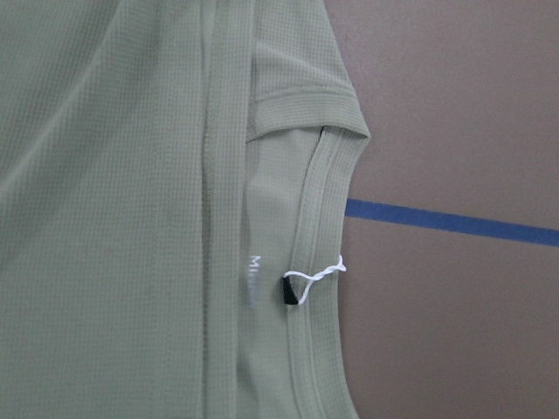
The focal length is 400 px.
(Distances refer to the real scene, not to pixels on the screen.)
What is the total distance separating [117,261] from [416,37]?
0.210m

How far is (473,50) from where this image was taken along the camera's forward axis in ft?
0.823

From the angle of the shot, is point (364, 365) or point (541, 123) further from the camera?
point (541, 123)

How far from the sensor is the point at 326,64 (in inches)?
8.94

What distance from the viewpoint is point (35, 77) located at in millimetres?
194

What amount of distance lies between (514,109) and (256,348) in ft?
0.689

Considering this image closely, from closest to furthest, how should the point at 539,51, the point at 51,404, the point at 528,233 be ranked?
1. the point at 51,404
2. the point at 528,233
3. the point at 539,51

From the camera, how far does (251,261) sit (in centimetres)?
19.9

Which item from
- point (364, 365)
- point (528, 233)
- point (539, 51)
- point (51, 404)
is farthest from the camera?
point (539, 51)

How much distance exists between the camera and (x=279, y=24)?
0.226 metres

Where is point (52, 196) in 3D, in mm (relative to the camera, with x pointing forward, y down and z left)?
(186, -5, 105)

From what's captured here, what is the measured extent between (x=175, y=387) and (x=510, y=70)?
0.265 meters

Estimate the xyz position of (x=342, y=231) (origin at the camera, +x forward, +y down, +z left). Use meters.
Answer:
(0.213, 0.012, -0.033)

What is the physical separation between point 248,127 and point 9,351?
148mm

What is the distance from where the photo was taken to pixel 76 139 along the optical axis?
7.58 inches

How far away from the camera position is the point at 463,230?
0.748 ft

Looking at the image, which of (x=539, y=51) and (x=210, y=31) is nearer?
(x=210, y=31)

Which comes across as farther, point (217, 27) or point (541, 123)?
point (541, 123)

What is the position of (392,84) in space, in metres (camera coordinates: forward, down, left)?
(0.235, -0.072, -0.065)

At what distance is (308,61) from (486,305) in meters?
0.167

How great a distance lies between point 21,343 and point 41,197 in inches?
2.52

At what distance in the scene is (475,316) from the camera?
0.221 m

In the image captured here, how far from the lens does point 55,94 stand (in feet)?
0.639
